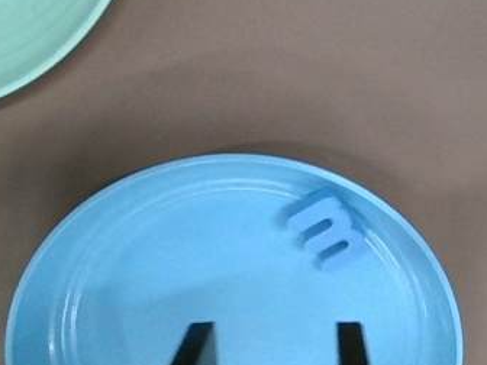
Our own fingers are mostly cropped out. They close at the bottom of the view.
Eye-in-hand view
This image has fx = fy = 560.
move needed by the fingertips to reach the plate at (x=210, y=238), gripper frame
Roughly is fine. 3 centimetres left / 1 centimetre up / 8 centimetres forward
